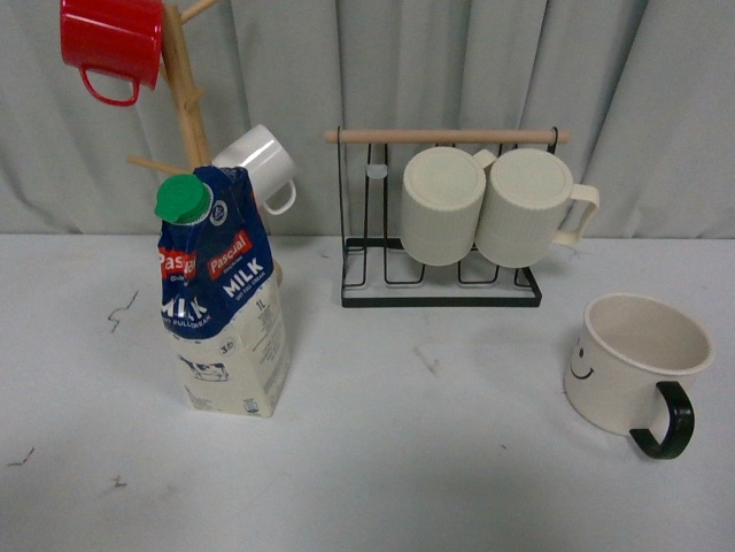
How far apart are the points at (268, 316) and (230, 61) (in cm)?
28.7
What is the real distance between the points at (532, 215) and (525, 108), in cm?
16.5
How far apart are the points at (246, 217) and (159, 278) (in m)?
0.08
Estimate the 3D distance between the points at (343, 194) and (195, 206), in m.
0.27
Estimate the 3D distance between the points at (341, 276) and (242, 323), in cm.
21.7
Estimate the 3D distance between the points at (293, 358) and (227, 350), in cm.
10.7
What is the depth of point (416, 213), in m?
0.42
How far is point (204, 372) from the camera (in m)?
0.34
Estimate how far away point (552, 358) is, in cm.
46.3
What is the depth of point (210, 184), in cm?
29.6
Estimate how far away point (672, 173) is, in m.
0.54
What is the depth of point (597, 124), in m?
0.53
